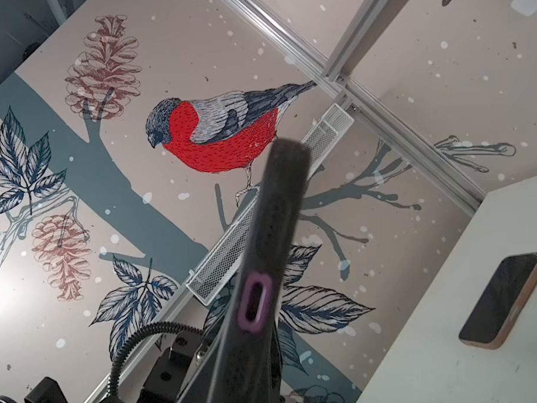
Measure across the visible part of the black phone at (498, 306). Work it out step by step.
Real size ≈ 15.1 cm
Opposite edges: (477, 345), (528, 253)
Size in pixels = √((528 - 477)² + (345 - 253)²) = 105 px
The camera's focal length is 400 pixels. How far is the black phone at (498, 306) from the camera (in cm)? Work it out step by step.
Distance = focal length × real size / size in pixels = 400 × 15.1 / 105 = 57.5 cm
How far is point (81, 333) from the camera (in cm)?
76.4
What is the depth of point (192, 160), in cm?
85.3
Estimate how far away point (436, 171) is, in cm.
87.3
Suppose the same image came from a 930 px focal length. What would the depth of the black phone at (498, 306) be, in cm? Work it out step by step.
Distance = focal length × real size / size in pixels = 930 × 15.1 / 105 = 133.7 cm
